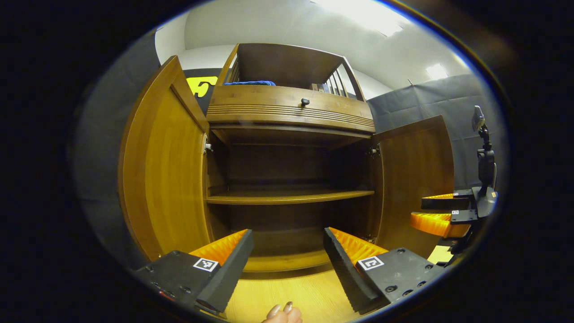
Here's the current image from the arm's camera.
more distant: the surface at x=369, y=198 or the surface at x=297, y=152: surface at x=297, y=152
more remote of the surface at x=194, y=201 and the surface at x=258, y=246: surface at x=258, y=246
the surface at x=237, y=120 depth estimate (cm): 36
deeper object, the surface at x=385, y=252 vs the surface at x=185, y=107: surface at x=185, y=107
